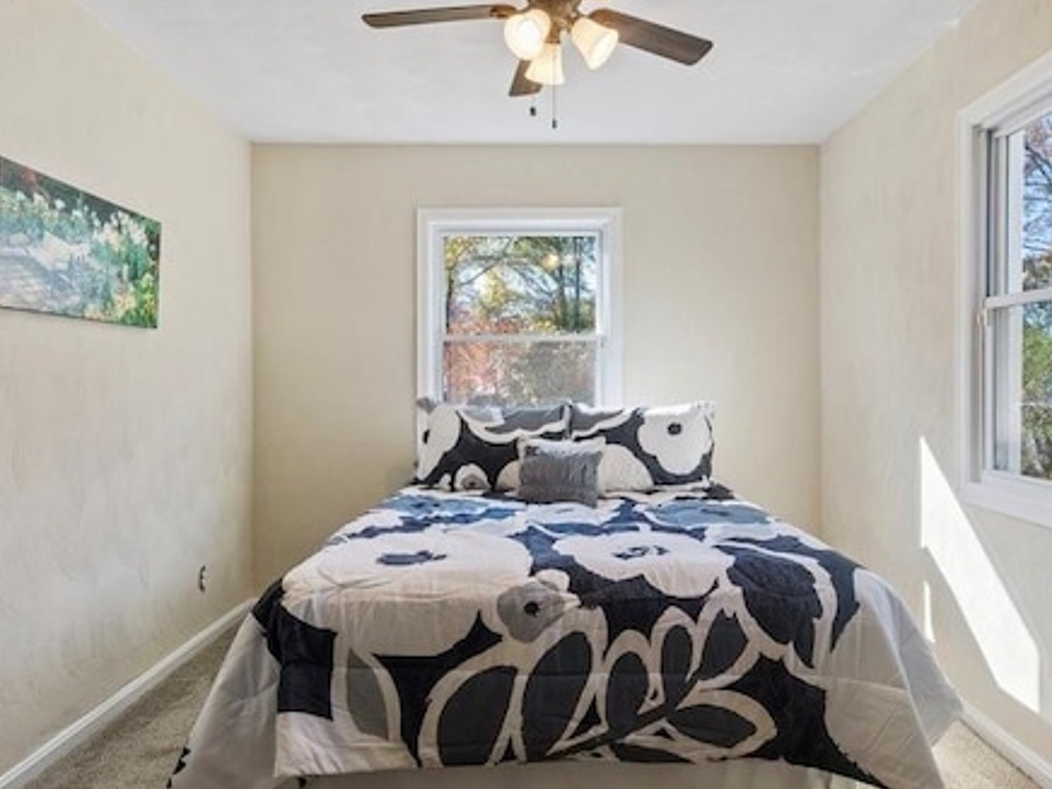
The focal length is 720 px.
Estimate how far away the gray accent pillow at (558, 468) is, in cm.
280.9
